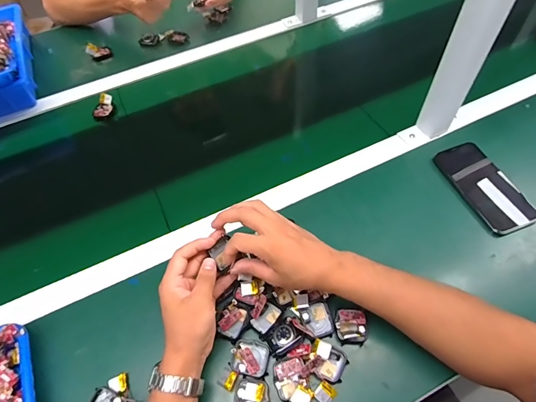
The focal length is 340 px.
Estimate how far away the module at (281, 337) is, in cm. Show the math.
Endpoints: (271, 353), (299, 331)
Actual span: about 4.4 cm
Span in pixels = sqrt((299 - 271)^2 + (353 - 331)^2) = 36 px
Distance = focal length * actual span / span in pixels = 340 * 4.4 / 36 = 41.6 cm
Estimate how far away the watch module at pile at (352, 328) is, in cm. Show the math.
Endpoints: (350, 308), (350, 343)
Actual span: about 4.3 cm
Span in pixels = 343 - 308 = 35 px
Distance = focal length * actual span / span in pixels = 340 * 4.3 / 35 = 41.8 cm
